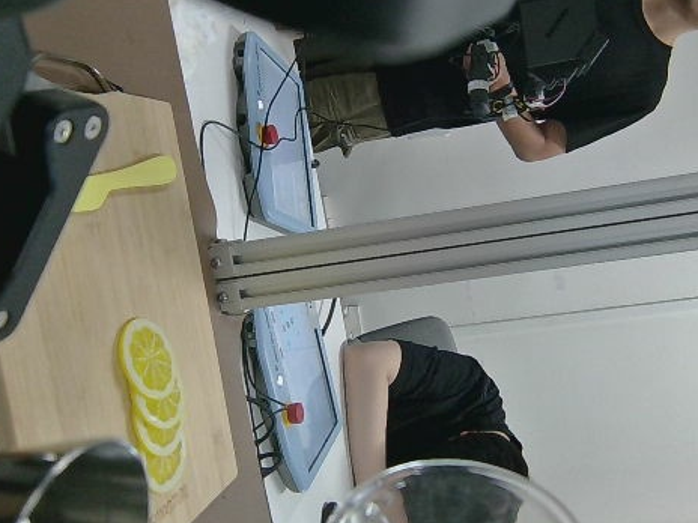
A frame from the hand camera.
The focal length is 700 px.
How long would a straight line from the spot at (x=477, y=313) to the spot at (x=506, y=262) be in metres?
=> 2.0 meters
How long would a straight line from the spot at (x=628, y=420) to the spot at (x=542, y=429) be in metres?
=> 0.3 meters
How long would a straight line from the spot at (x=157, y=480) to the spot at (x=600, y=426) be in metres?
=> 2.3 meters
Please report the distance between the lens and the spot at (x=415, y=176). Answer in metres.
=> 2.5 meters
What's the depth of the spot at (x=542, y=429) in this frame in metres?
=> 2.6 meters
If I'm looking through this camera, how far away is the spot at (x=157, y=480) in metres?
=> 0.5 meters
